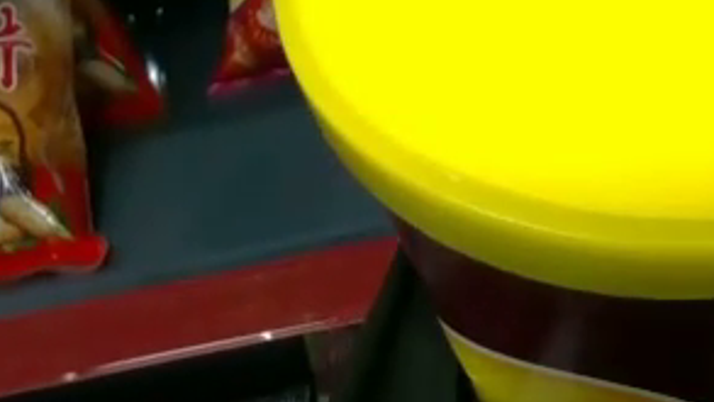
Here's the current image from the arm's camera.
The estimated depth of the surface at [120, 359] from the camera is four hundred two millimetres.
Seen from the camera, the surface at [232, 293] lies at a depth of three hundred eighty-three millimetres.
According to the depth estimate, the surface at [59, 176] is four hundred forty millimetres from the camera.
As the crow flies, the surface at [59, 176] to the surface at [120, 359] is one hundred three millimetres.
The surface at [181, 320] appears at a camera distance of three hundred ninety-two millimetres.
